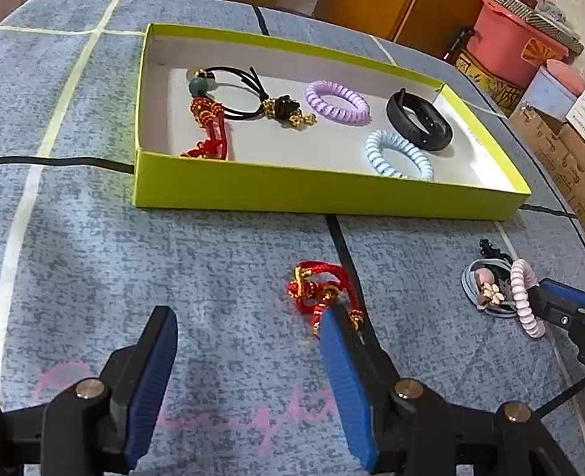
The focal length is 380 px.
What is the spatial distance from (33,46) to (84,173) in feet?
0.526

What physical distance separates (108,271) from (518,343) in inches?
9.07

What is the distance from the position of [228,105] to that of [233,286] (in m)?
0.134

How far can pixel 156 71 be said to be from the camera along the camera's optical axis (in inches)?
9.42

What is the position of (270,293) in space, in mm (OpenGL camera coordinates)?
(-9, -24, -166)

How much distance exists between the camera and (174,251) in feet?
0.525

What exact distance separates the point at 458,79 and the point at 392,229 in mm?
364

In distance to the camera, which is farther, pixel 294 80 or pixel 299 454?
pixel 294 80

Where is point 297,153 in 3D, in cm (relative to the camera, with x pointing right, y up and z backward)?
(0.3, 5.2, -23.0)

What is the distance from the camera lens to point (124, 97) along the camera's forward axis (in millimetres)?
213

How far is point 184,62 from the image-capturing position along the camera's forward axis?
0.830ft

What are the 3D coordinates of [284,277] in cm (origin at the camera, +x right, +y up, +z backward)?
(-0.4, -1.8, -17.3)

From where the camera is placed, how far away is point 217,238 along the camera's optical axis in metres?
0.173

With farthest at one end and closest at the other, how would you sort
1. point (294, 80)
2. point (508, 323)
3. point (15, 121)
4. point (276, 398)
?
point (294, 80) → point (508, 323) → point (15, 121) → point (276, 398)

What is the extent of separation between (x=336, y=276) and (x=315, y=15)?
1.842m

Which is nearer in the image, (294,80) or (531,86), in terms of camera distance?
(294,80)

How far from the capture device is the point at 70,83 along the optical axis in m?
0.203

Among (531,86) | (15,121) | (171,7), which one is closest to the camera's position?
(15,121)

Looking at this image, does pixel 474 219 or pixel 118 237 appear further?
pixel 474 219

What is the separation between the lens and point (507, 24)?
0.852m

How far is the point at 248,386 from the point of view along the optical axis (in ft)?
0.452

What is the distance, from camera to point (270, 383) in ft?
0.463

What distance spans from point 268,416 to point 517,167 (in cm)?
36.0
